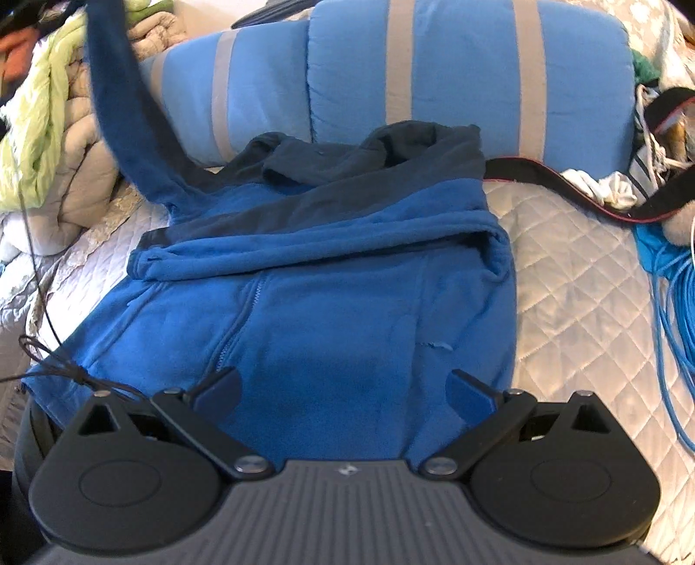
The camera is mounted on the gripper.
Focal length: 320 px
Operator: The spot at (223, 206) — depth? Give it in centimetres.
Robot: About 51.4cm.
Operator: From the camera's point of view, which is nearer: the spot at (501, 440) or the spot at (289, 356)?
Robot: The spot at (501, 440).
Operator: By what amount is the spot at (516, 105) deeper than the spot at (335, 392)? Give it in centimetres.
Robot: About 11.7cm.
Operator: Estimate, in the real 3D scene, the distance from the spot at (516, 105) to the spot at (431, 400). Give it in centimetres.
Robot: About 43.5cm.
Operator: I'm trying to figure out if the spot at (323, 307) or the spot at (431, 400) is closer to the camera. Which?
Robot: The spot at (431, 400).
Operator: How far is it from the spot at (335, 392) over to the spot at (323, 307)? Give it in centimetres.
Robot: About 9.4cm.
